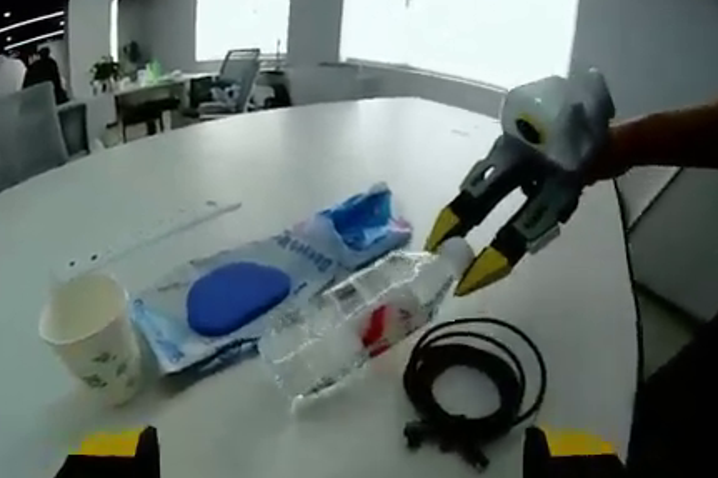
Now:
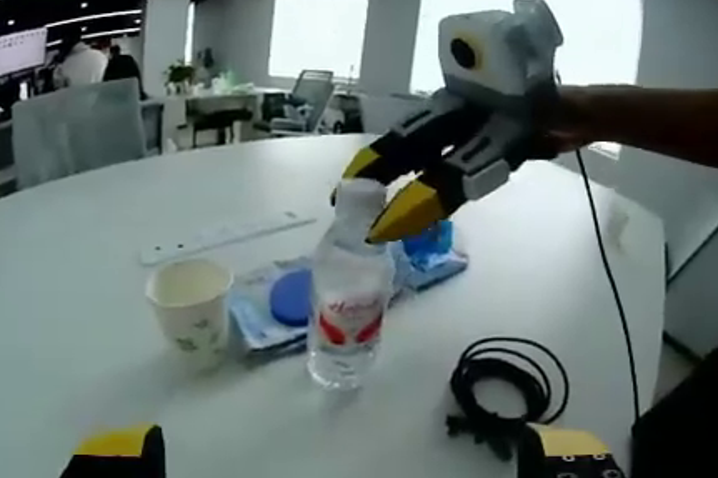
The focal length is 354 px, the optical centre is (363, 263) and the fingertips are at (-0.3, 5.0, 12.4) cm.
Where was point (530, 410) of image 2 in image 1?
[504, 404]
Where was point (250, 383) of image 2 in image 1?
[171, 412]
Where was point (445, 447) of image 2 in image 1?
[405, 459]
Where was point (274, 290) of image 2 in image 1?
[191, 296]
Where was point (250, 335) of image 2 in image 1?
[165, 356]
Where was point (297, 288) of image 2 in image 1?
[218, 290]
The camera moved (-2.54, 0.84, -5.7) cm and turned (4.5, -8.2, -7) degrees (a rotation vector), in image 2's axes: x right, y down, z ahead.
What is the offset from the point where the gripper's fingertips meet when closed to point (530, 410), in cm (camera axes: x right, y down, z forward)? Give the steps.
Match in image 1: (504, 404)
Lens distortion: too large to triangulate
Estimated depth ≈ 27.6 cm
Right of the camera ≈ 15.2 cm
Down from the camera ≈ 13.3 cm
Offset = (right, down, depth) - fingertips = (15.2, 13.3, 27.6) - (-0.3, 5.0, 12.4) = (15.5, 8.3, 15.2) cm
Would the fingertips close on that exact spot? no
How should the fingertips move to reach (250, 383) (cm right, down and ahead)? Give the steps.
Match in image 1: (171, 412)
Lens distortion: too large to triangulate
Estimated depth ≈ 29.2 cm
Right of the camera ≈ -10.0 cm
Down from the camera ≈ 10.7 cm
Offset = (right, down, depth) - fingertips = (-10.0, 10.7, 29.2) - (-0.3, 5.0, 12.4) = (-9.7, 5.7, 16.8) cm
Would the fingertips close on that exact spot? no
